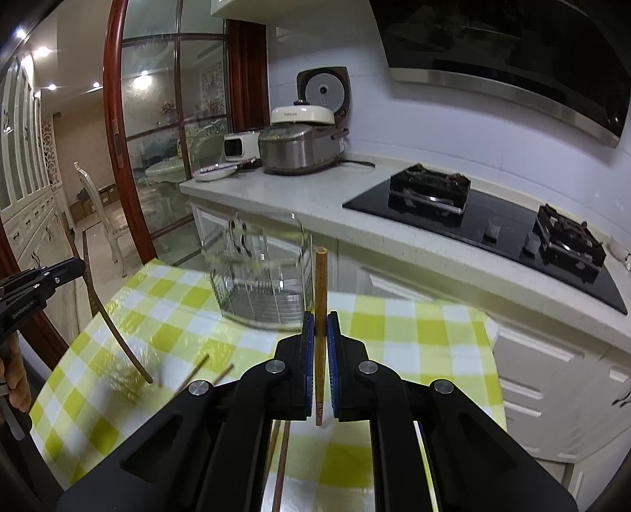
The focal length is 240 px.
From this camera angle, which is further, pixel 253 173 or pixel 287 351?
pixel 253 173

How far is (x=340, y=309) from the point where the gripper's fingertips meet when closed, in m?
0.301

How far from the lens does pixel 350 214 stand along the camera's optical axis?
52.7 centimetres

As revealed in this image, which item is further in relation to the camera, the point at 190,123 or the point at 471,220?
the point at 190,123

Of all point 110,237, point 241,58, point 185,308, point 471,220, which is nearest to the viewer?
point 185,308

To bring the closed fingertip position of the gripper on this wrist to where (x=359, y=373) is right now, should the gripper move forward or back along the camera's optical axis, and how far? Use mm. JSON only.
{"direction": "back", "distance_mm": 55}

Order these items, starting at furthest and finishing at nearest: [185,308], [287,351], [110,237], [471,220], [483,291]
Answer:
1. [110,237]
2. [471,220]
3. [185,308]
4. [483,291]
5. [287,351]

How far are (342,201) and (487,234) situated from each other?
0.353 m

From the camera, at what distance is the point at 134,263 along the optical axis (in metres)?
1.860

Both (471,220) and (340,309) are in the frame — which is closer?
(340,309)

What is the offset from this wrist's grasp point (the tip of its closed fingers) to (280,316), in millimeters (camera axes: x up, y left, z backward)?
(-47, 56, -225)

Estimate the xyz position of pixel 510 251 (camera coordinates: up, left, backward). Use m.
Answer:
(0.018, -0.389, -0.375)

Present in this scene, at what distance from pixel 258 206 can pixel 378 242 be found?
345 mm

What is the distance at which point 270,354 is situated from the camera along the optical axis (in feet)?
1.135

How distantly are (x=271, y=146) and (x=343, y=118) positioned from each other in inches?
14.07

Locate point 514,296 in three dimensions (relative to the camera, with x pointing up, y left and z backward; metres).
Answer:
(-0.063, -0.346, -0.320)

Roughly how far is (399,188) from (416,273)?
0.870ft

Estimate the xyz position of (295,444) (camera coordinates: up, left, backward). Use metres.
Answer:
(-0.221, 0.026, -0.229)

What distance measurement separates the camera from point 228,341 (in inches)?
14.38

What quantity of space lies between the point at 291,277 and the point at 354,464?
251 millimetres

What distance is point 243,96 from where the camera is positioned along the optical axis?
3.527ft

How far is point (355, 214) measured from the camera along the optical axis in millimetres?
525

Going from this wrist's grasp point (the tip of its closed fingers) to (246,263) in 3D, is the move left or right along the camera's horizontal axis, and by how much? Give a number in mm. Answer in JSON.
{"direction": "left", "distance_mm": 91}

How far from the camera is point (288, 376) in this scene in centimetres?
7.5

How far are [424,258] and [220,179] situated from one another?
0.806m

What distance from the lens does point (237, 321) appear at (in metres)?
0.403

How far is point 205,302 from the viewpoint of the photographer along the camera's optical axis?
0.441 m
